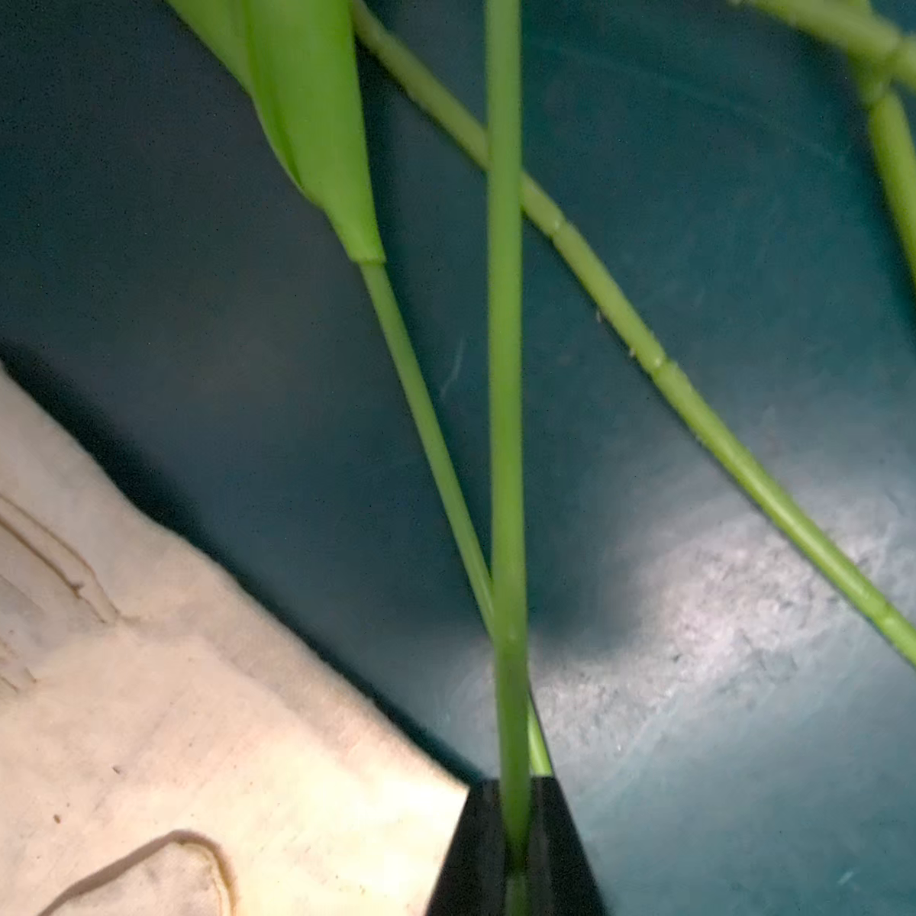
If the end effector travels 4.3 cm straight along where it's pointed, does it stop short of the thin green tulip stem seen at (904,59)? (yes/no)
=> yes
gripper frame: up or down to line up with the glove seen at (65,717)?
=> down
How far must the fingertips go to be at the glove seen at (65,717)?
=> roughly 12.8 cm
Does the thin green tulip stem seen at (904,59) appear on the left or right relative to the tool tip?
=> right
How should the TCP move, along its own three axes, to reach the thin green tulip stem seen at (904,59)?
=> 7.3 cm right / 11.2 cm up / 6.0 cm forward
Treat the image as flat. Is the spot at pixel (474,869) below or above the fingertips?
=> below
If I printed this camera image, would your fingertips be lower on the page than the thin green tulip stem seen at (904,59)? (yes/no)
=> yes
